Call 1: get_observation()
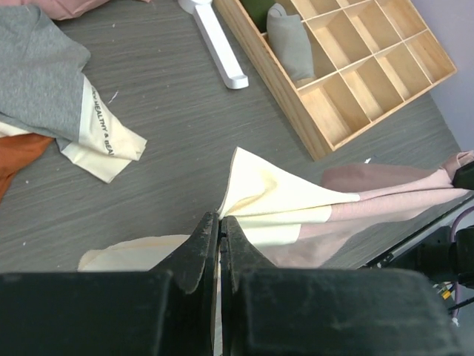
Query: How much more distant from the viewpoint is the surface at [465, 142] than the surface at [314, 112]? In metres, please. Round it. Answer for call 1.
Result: 0.17m farther.
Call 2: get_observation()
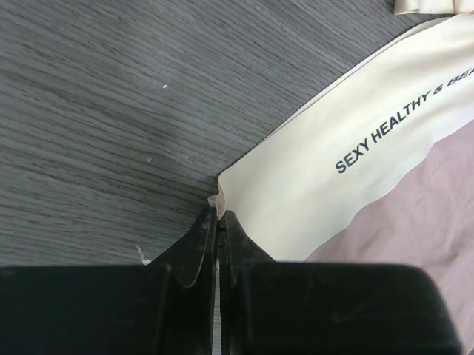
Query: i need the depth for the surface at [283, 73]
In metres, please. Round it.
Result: Looks like 0.14m.
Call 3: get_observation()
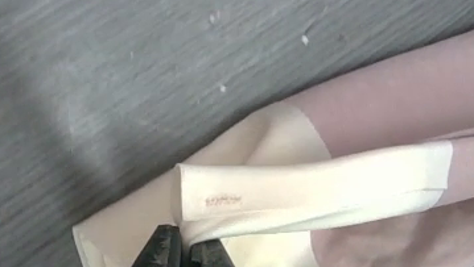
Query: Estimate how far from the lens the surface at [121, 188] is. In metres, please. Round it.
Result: The depth is 0.18m.
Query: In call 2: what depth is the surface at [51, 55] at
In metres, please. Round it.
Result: Estimated at 0.11m.
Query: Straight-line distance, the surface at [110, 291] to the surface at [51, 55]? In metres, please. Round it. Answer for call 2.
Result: Close to 0.10m.
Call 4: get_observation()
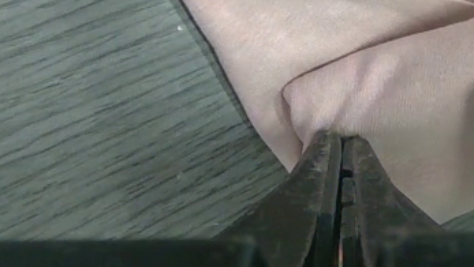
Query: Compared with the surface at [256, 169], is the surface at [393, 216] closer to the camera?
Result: yes
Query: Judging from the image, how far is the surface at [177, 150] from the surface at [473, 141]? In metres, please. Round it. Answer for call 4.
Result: Looks like 0.07m.
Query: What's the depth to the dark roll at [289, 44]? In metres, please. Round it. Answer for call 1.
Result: About 0.52m.
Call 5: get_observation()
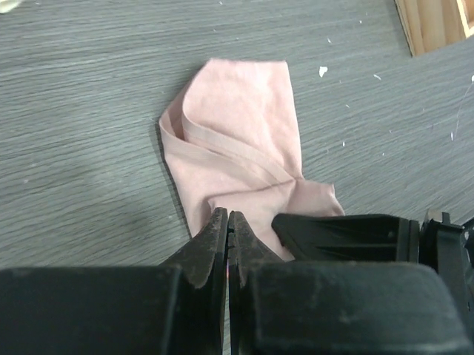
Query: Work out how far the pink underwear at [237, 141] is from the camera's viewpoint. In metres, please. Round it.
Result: Approximately 0.21m.
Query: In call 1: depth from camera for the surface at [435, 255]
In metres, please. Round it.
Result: Somewhere near 0.53m.
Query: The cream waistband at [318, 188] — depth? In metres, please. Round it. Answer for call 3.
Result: 0.15m.
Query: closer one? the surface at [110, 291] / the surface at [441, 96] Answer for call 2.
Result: The surface at [110, 291].
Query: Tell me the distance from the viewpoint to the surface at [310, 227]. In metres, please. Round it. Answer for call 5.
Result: It's roughly 0.20m from the lens.
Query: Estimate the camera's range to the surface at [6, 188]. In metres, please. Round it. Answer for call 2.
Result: It's 0.11m away.
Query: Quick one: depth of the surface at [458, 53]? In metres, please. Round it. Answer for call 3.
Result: About 0.22m.
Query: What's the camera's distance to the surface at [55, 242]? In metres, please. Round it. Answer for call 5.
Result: The camera is 0.17m from the surface at [55, 242].
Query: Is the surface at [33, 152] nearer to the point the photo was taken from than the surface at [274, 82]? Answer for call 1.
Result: yes
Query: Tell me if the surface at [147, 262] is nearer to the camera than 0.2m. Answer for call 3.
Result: yes
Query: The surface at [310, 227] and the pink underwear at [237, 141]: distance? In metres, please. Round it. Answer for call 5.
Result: Roughly 0.07m in a straight line.
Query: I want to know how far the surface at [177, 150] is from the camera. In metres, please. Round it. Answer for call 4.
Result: 0.15m, roughly.
